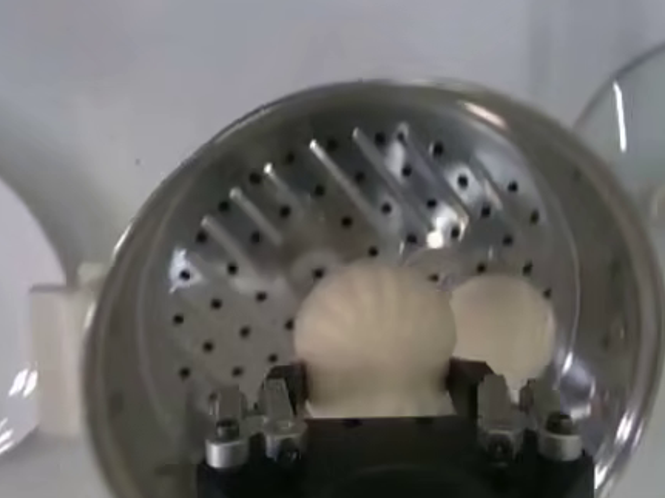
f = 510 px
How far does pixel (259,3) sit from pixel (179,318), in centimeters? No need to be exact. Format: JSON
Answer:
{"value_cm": 25}
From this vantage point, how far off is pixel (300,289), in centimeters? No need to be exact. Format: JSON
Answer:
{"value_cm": 31}
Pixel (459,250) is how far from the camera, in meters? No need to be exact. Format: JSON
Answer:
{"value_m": 0.31}
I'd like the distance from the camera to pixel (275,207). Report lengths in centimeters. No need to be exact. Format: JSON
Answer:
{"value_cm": 30}
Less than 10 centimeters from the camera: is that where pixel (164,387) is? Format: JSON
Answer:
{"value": false}
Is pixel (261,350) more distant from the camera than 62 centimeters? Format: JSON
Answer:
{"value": false}
